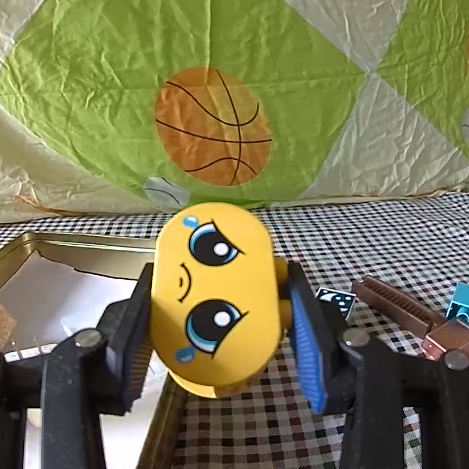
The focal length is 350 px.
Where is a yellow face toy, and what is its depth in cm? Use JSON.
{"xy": [214, 299], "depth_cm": 9.6}
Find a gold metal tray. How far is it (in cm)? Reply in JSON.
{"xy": [129, 256], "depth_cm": 31.5}
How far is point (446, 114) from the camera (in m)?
0.50
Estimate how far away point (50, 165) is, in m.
0.44
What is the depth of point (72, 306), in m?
0.27
